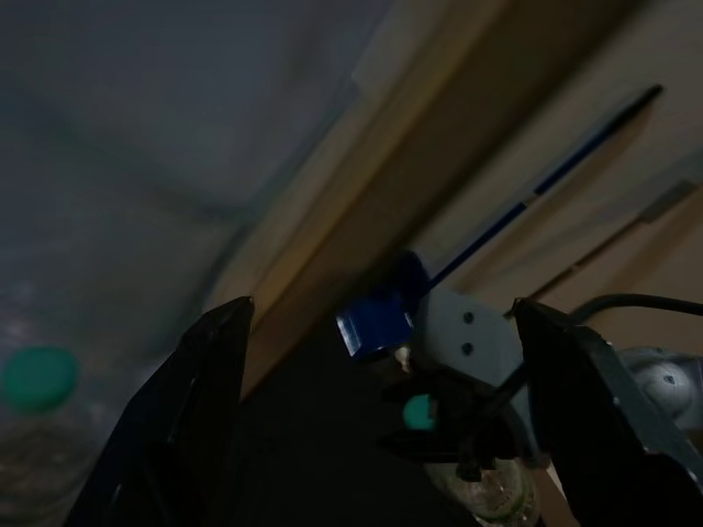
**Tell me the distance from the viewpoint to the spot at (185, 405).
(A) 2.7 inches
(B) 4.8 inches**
(A)

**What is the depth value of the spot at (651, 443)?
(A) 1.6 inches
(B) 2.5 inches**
(B)

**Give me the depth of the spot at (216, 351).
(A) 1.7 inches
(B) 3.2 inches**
(B)

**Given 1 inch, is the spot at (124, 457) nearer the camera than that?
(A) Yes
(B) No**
(B)

